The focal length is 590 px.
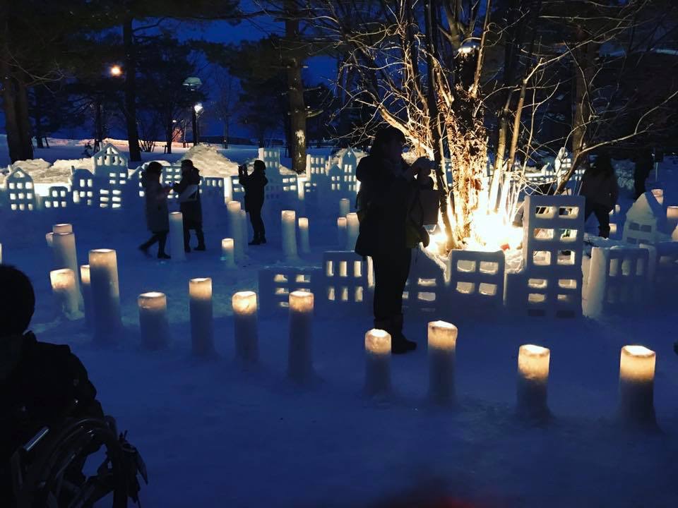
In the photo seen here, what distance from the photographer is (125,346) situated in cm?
449

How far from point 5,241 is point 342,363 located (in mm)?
7115

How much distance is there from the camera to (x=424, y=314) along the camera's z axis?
5059mm

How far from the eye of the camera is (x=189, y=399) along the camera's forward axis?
356 cm

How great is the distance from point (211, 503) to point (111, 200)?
8.62 meters

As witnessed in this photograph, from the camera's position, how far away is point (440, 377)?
11.3 ft

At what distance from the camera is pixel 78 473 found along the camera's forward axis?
2117mm

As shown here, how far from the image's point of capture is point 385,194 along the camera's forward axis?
4012 millimetres

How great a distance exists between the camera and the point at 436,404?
346 cm

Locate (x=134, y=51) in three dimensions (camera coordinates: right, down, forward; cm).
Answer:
(-818, -813, 2370)

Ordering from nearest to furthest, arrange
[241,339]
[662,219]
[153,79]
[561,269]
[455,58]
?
[241,339] → [561,269] → [455,58] → [662,219] → [153,79]

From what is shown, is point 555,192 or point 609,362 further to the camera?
point 555,192

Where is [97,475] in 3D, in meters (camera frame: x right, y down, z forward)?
(-0.82, 0.76, 2.02)

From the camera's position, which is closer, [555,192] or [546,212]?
[546,212]

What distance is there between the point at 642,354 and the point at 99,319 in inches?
147

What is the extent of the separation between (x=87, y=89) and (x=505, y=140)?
23.6m

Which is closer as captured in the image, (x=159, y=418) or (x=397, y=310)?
(x=159, y=418)

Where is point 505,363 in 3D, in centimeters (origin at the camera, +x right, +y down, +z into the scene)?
(117, 77, 415)

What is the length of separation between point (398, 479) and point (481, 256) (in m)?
2.59

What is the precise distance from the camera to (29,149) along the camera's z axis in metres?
15.7

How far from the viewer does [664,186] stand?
1770 centimetres

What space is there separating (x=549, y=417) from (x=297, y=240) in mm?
7337

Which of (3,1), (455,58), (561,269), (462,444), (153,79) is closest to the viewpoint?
(462,444)
